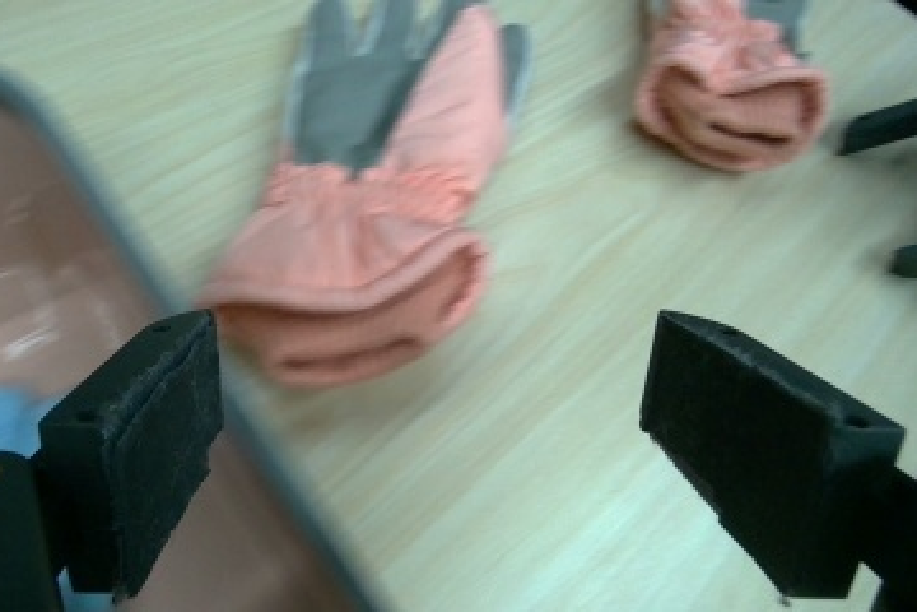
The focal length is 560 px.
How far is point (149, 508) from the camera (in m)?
0.069
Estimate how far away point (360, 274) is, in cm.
17.8
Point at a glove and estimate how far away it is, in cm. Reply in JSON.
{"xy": [732, 98], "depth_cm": 26.4}
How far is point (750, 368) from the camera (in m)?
0.070
